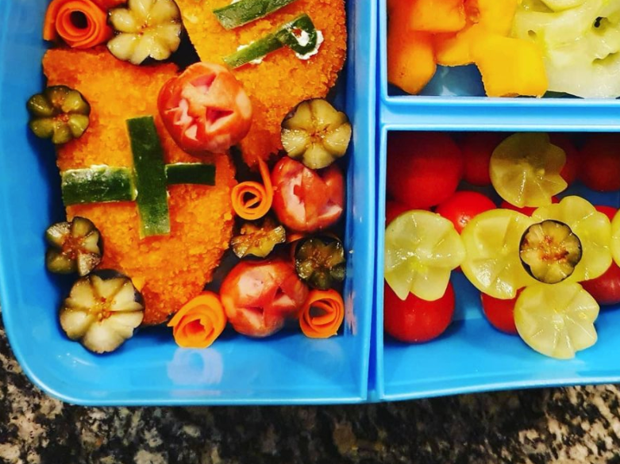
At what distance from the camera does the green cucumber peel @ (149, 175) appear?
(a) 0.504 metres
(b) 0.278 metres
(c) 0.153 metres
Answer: (b)
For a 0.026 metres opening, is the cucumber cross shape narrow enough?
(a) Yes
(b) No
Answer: (b)
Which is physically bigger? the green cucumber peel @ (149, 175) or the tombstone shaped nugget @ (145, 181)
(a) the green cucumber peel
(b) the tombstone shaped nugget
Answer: (b)
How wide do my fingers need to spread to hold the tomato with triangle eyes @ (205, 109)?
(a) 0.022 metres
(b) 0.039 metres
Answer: (a)
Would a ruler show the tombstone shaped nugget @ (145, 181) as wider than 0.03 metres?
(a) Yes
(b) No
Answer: (a)
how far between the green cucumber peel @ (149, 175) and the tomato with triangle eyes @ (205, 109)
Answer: 0.025 metres.
